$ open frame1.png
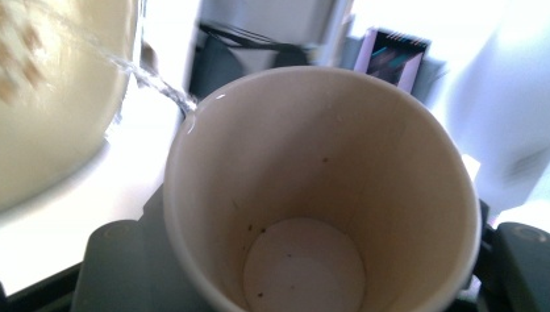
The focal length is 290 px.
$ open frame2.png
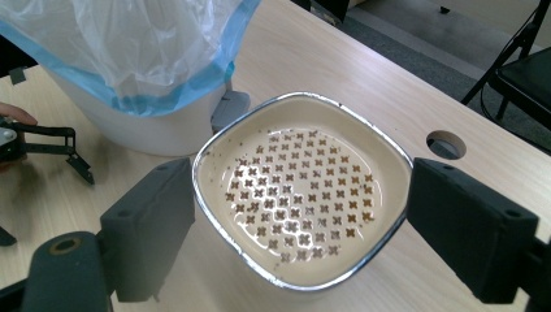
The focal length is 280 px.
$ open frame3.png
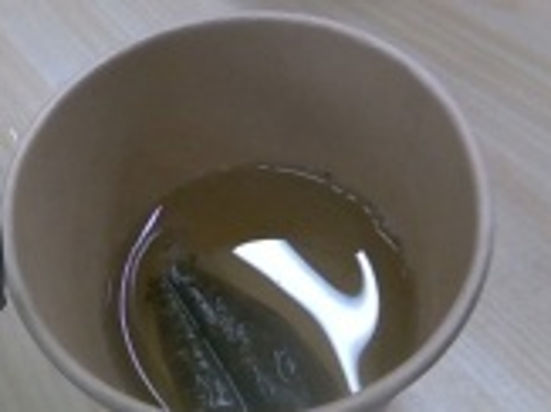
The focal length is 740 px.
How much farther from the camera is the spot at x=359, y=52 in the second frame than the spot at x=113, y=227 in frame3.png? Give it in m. 0.36
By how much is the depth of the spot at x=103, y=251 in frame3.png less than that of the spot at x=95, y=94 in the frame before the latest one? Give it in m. 0.11
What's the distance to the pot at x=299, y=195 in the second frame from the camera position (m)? 0.22
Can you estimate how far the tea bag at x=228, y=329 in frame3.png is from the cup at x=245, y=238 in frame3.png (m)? 0.02
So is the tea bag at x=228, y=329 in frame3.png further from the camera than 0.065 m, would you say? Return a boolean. true
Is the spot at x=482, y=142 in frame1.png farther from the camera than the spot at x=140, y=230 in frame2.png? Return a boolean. true
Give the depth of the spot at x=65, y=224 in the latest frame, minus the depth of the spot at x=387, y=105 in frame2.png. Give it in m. -0.29
